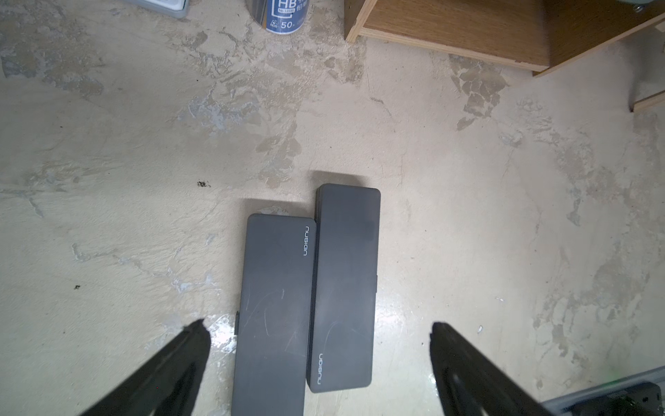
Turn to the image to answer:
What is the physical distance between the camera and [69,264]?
20.3cm

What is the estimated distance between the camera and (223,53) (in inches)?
9.58

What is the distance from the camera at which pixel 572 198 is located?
371mm

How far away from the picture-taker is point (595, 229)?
382mm

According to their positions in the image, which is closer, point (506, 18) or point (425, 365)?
point (425, 365)

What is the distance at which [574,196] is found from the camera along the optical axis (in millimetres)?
373

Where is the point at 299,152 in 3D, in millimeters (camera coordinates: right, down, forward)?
(-26, -52, 260)

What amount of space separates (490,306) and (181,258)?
390mm

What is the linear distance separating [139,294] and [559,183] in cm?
57.3

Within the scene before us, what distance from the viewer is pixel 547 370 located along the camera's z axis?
341 mm

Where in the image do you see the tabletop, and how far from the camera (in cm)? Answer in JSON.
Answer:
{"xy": [468, 180], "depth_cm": 31.8}

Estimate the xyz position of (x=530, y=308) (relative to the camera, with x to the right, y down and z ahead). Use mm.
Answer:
(303, 145, 338)

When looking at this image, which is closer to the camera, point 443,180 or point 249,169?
point 249,169

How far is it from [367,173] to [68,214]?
29.1 centimetres

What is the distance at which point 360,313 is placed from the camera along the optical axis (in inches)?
9.60

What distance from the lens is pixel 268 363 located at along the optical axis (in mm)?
218

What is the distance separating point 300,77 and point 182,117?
0.13 meters

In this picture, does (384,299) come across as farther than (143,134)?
Yes
